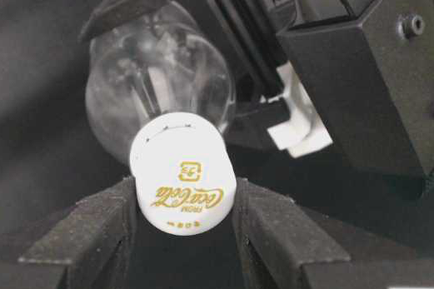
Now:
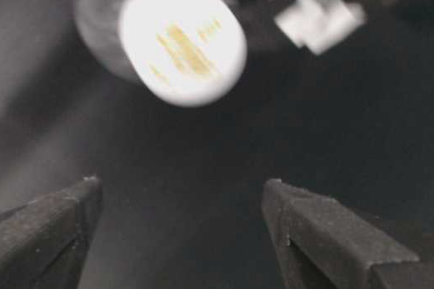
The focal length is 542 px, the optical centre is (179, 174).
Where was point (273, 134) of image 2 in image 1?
hidden
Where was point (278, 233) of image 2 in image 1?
on the gripper
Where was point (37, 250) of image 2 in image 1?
on the gripper
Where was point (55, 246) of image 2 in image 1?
on the gripper
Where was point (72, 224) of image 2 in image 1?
on the gripper
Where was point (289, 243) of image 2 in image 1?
on the gripper
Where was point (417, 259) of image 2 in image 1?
on the gripper
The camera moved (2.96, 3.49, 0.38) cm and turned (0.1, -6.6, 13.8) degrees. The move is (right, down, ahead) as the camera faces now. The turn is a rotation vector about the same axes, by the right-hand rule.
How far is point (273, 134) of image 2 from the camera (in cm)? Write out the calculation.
In image 1: hidden, so can't triangulate
Depth ~ 35.9 cm
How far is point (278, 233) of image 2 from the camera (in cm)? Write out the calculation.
In image 1: it moves with the camera, so can't triangulate
Depth ~ 13.7 cm
